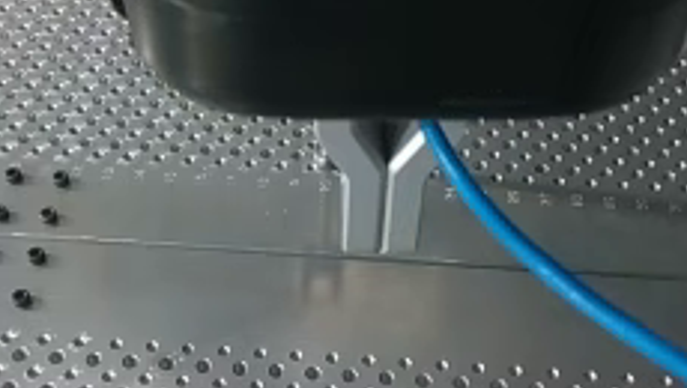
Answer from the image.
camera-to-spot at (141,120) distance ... 60.8 cm
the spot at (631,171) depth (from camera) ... 59.7 cm
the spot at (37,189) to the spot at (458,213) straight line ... 26.5 cm
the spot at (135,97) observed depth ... 62.3 cm
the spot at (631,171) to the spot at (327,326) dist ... 23.2 cm
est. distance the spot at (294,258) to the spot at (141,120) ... 15.4 cm
